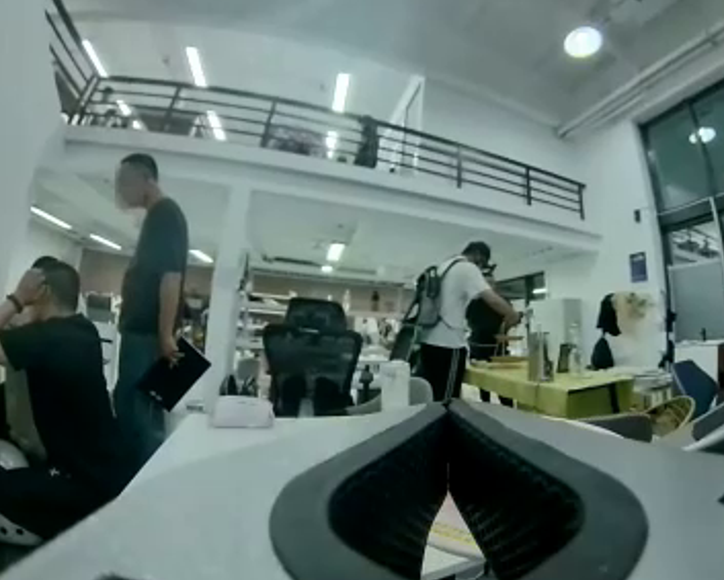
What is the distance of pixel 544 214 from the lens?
3959 millimetres

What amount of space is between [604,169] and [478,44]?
3.142m

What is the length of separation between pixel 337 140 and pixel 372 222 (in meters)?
1.146

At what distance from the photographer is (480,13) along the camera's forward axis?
10.740 feet

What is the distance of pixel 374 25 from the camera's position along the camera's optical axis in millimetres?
3685

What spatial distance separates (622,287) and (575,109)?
141.28 inches

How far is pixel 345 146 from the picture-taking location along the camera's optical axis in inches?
152.29

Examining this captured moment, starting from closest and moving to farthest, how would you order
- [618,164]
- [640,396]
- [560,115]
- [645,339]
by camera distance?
1. [640,396]
2. [645,339]
3. [618,164]
4. [560,115]

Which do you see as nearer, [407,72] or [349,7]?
[349,7]

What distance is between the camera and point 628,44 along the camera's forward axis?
2.806 metres

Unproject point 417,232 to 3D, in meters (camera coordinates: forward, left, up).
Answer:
(4.259, -0.765, 0.806)

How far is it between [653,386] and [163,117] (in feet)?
21.839

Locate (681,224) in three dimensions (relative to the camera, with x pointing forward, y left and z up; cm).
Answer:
(303.8, -473.4, 87.3)

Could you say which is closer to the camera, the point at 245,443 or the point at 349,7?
the point at 245,443

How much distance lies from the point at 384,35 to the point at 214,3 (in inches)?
100.89

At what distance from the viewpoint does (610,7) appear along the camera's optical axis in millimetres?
2305

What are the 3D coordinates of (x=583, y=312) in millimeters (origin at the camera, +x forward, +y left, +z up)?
(4679, -3919, -510)

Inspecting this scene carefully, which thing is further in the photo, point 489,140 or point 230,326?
point 489,140

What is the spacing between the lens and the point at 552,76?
408.9 cm

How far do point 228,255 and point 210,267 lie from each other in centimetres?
453.5

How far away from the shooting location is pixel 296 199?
3.493 m

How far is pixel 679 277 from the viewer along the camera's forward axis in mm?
3107

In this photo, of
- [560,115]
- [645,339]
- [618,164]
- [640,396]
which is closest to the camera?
[640,396]
